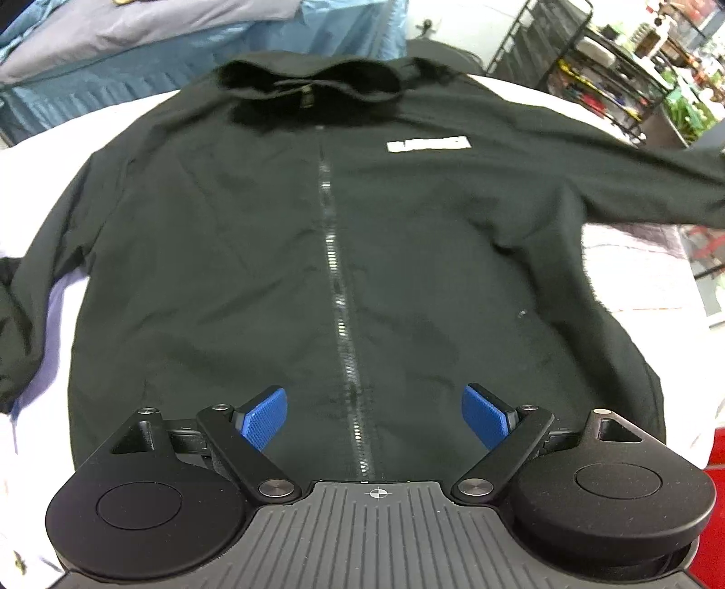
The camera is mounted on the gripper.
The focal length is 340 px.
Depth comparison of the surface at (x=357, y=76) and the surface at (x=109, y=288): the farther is the surface at (x=357, y=76).
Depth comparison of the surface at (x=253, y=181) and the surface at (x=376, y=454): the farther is the surface at (x=253, y=181).
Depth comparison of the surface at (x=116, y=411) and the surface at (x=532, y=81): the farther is the surface at (x=532, y=81).
